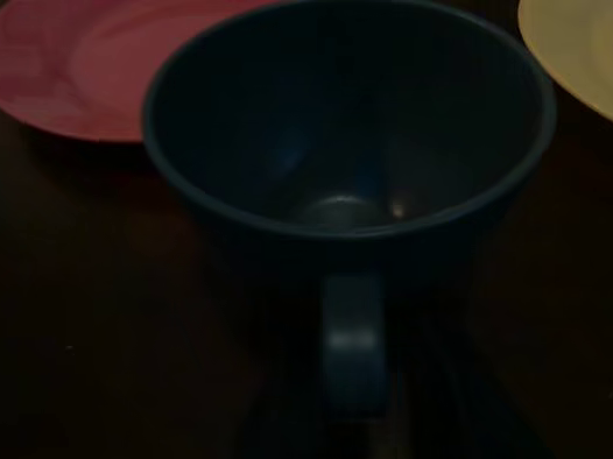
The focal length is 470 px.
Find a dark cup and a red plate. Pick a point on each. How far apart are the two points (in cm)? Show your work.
Dark cup: pixel (347, 142), depth ≈ 16.8 cm
Red plate: pixel (68, 66), depth ≈ 23.9 cm
Gap in the image plane ≈ 15.1 cm
Depth gap = 23.9 - 16.8 = 7.1 cm
Total distance = sqrt(gap in the image plane^2 + depth gap^2) = sqrt(15.1^2 + 7.1^2) = 16.7 cm
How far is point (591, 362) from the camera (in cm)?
14.2
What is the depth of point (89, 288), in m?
0.167
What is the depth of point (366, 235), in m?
0.095
